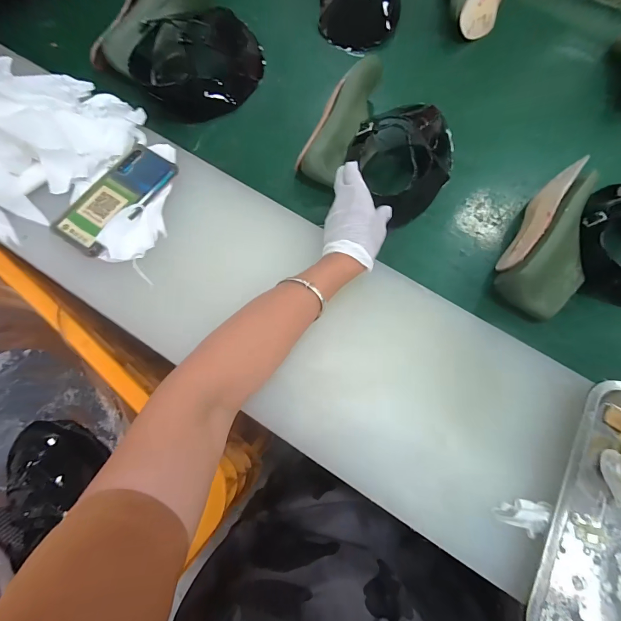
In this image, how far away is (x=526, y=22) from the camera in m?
0.723

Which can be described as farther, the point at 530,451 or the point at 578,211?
the point at 578,211

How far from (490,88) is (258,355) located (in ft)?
2.361

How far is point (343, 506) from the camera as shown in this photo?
1.448 ft

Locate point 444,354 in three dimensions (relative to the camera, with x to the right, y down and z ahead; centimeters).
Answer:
(15.6, 5.1, 38.2)

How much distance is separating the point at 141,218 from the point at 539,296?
0.527 m

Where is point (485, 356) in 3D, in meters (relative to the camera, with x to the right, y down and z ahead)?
(0.203, 0.053, 0.382)

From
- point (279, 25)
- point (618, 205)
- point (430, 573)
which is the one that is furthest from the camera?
point (279, 25)

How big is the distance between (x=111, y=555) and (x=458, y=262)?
1.619 ft

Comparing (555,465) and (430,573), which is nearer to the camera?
(555,465)

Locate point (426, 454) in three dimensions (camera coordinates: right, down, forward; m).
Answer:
(0.125, 0.154, 0.355)

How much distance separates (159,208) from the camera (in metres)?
0.425

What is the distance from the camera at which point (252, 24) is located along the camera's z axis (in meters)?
0.627

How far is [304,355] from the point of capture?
0.375 m

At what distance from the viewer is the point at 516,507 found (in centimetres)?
33.0

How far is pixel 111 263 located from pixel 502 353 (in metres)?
0.473

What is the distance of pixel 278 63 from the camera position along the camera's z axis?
60.0 centimetres

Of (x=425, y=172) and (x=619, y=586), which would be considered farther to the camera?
(x=425, y=172)

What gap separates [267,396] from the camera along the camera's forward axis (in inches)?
14.03

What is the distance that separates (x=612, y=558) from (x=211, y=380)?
0.415m

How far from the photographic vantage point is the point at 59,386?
0.380m

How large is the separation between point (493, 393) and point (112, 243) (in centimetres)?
48.0

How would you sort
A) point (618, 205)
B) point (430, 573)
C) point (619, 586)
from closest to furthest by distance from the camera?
point (619, 586) → point (430, 573) → point (618, 205)
